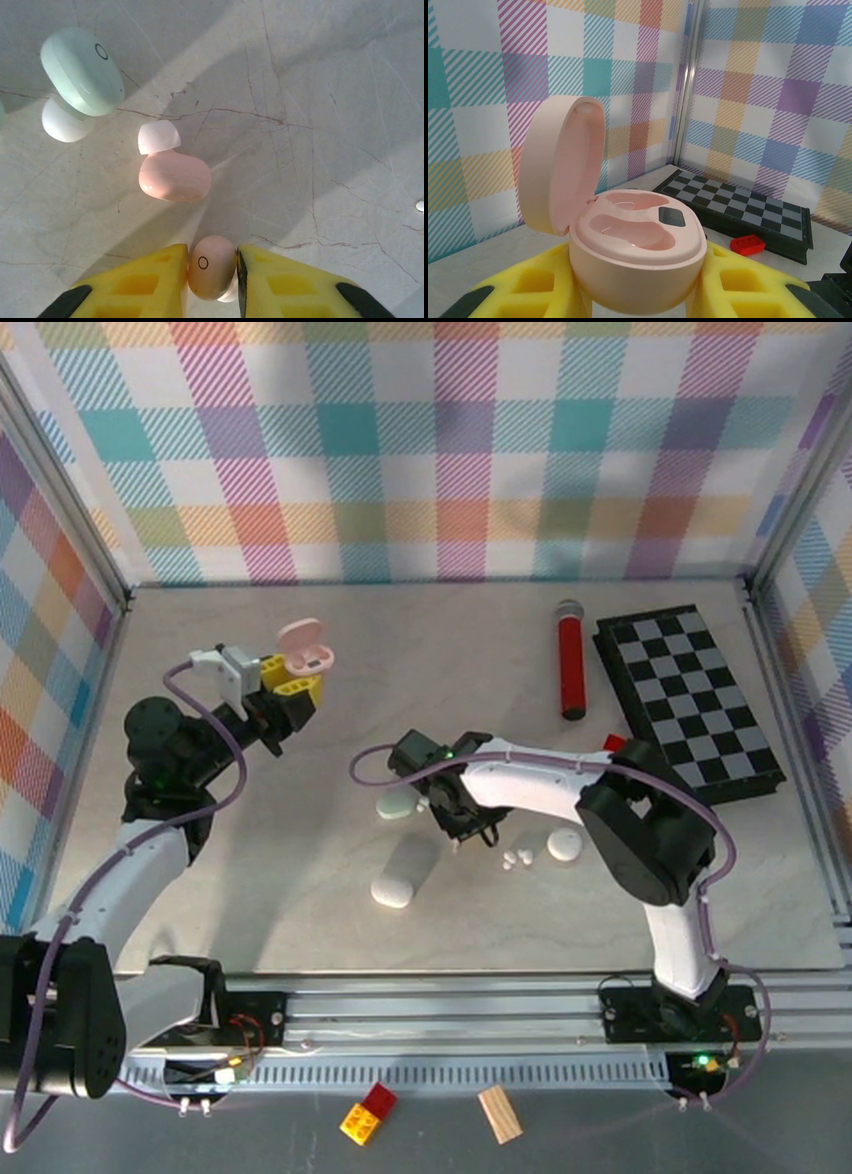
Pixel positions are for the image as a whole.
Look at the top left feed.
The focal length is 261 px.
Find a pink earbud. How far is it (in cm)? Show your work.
Position in the image: (211, 262)
Endpoints: (207, 299), (218, 236)
Span in the image = sqrt((218 - 207)**2 + (299 - 236)**2) = 64 px
Actual span ~ 2.1 cm
Depth = focal length * actual span / span in the image = 261 * 2.1 / 64 = 8.6 cm
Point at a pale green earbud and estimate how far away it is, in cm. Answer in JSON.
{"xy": [82, 69], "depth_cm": 6.0}
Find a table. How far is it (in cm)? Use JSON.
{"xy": [318, 99], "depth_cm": 9.5}
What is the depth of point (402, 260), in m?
0.13
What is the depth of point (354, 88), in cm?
9.9
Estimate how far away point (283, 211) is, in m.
0.10
